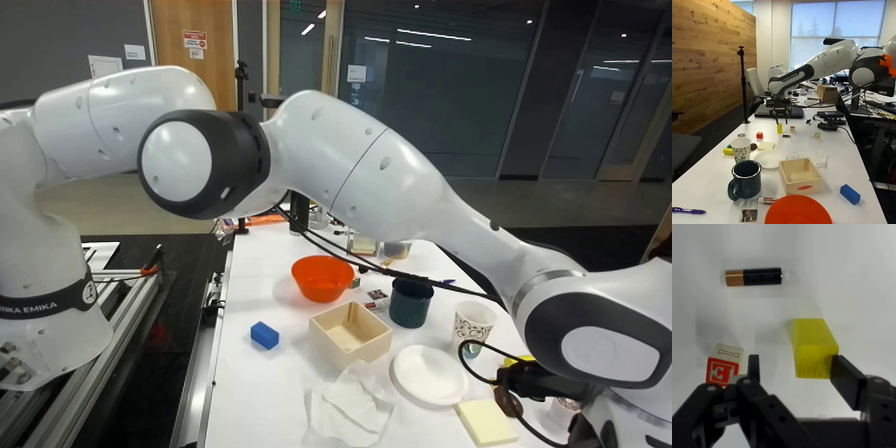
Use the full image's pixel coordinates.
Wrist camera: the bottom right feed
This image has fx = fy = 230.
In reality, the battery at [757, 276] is 0.013 m wide.
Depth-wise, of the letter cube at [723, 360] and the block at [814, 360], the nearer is the block.
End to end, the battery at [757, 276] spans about 0.047 m.
